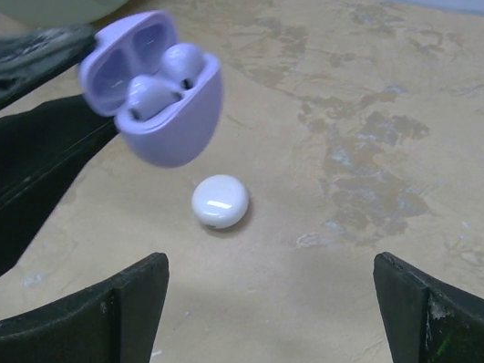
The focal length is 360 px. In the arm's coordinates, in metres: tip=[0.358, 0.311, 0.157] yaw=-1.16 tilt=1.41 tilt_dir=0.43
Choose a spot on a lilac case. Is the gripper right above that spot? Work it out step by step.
Lilac case: pixel (170, 140)
Where the gripper would land: (293, 333)
Error right in the picture ≈ -0.029 m
Error up in the picture ≈ 0.027 m
Picture right, in the arm's axes = (cos(yaw), sin(yaw)) = (cos(-1.16), sin(-1.16)) = (0.399, -0.917)
Picture up, in the arm's axes = (-sin(yaw), cos(yaw)) = (0.917, 0.399)
Move = error right * picture right + error up * picture up = -0.029 * (0.399, -0.917) + 0.027 * (0.917, 0.399) = (0.013, 0.037) m
Goal = tip + move = (0.358, 0.311) + (0.013, 0.037) = (0.371, 0.348) m
Length of the move = sqrt(0.013^2 + 0.037^2) = 0.039 m
Lined up (within 0.02 m)? 0.039 >= 0.02, so no
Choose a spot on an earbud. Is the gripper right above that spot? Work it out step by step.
Earbud: pixel (182, 60)
Where the gripper would land: (293, 333)
Error right in the picture ≈ -0.024 m
Error up in the picture ≈ 0.054 m
Picture right, in the arm's axes = (cos(yaw), sin(yaw)) = (cos(-1.16), sin(-1.16)) = (0.399, -0.917)
Picture up, in the arm's axes = (-sin(yaw), cos(yaw)) = (0.917, 0.399)
Move = error right * picture right + error up * picture up = -0.024 * (0.399, -0.917) + 0.054 * (0.917, 0.399) = (0.040, 0.044) m
Goal = tip + move = (0.358, 0.311) + (0.040, 0.044) = (0.398, 0.355) m
Length of the move = sqrt(0.040^2 + 0.044^2) = 0.059 m
Lined up (within 0.02 m)? 0.059 >= 0.02, so no
